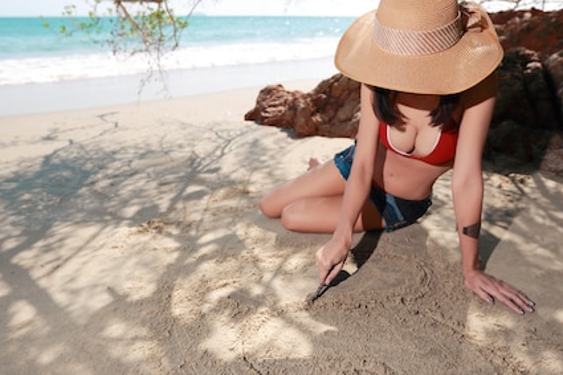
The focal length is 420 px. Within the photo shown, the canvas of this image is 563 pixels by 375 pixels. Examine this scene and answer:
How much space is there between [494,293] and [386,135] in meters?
0.99

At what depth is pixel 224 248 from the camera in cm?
271

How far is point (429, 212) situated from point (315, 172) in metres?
0.89

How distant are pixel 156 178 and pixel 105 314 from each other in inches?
80.6

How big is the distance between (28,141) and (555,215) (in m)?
5.70

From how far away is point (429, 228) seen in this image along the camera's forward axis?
2780 millimetres

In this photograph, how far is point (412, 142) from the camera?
2.31 meters

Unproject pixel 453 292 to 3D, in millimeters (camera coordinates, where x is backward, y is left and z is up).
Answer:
(-2134, -893, -540)

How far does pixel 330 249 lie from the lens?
2.10m

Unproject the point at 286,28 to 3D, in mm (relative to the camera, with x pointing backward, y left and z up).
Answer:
(-35996, -501, 13768)

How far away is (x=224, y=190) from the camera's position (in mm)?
3672

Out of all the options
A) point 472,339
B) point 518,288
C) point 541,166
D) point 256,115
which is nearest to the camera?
point 472,339

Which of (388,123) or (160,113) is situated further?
(160,113)

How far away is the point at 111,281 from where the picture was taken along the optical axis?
2403 mm

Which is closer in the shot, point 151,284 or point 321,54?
point 151,284

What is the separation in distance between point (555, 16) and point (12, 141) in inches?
251

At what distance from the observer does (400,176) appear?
2515 mm

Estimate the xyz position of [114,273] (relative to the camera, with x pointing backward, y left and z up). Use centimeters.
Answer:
(-248, 97, -50)

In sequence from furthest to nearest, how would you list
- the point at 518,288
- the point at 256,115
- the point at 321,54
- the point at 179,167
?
1. the point at 321,54
2. the point at 256,115
3. the point at 179,167
4. the point at 518,288

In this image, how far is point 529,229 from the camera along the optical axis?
8.91ft

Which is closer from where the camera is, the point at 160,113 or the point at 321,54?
the point at 160,113

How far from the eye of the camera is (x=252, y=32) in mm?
30660

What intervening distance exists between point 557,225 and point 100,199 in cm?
349
